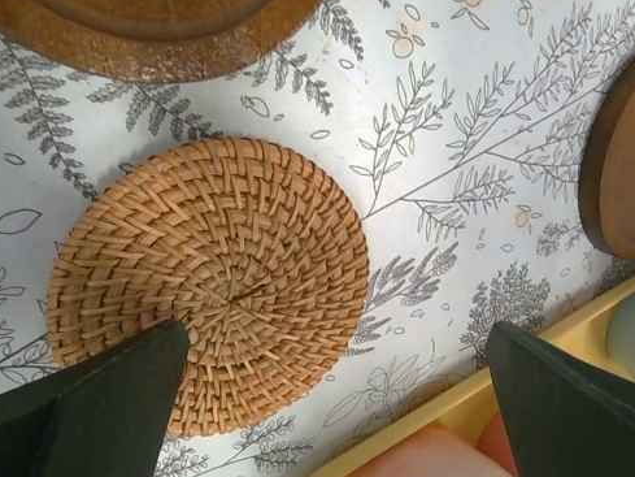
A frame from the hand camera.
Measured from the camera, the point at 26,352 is 13.8 centimetres away.
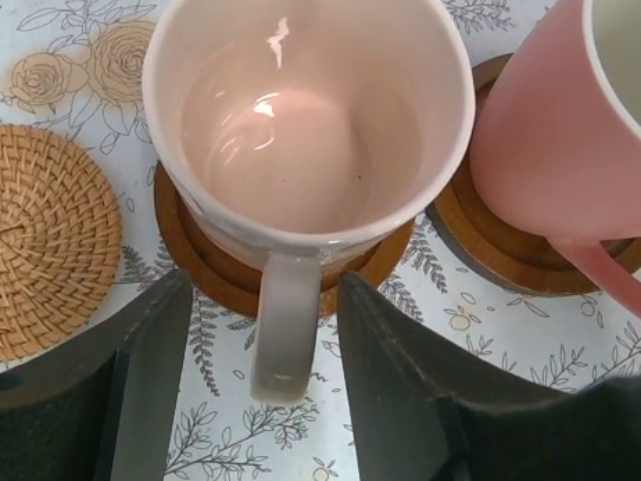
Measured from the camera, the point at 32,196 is 21.2 centimetres away.
